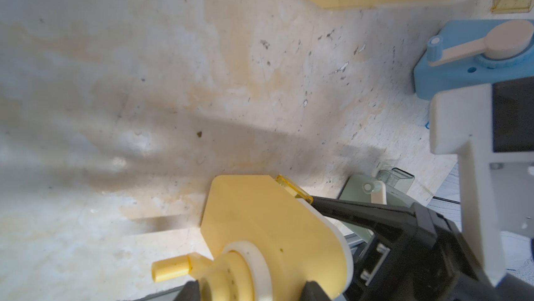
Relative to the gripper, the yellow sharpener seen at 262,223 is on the right.
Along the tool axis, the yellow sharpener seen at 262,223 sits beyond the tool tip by 2 centimetres.
